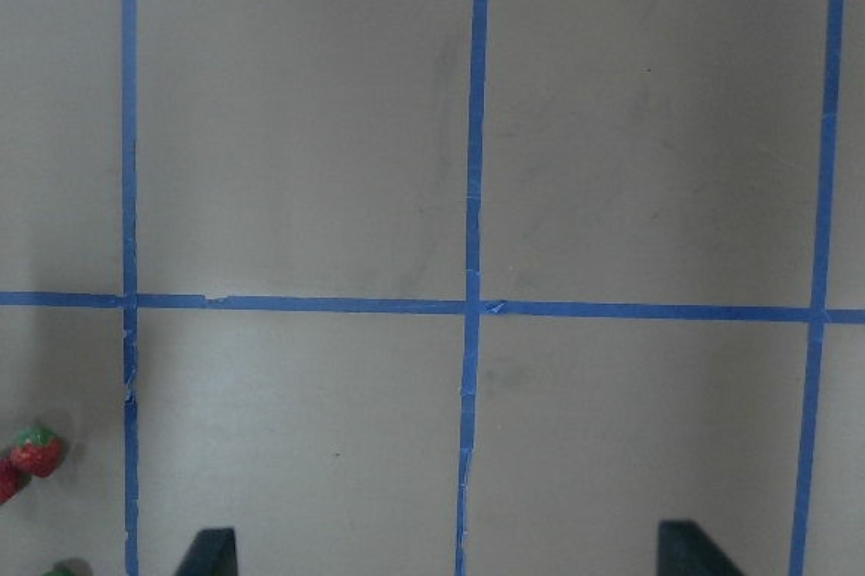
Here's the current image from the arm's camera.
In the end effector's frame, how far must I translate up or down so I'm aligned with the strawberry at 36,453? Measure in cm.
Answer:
9 centimeters down
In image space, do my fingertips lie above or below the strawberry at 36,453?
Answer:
below
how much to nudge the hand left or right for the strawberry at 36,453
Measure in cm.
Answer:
26 centimeters left
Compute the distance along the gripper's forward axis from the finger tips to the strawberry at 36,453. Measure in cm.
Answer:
31 centimeters
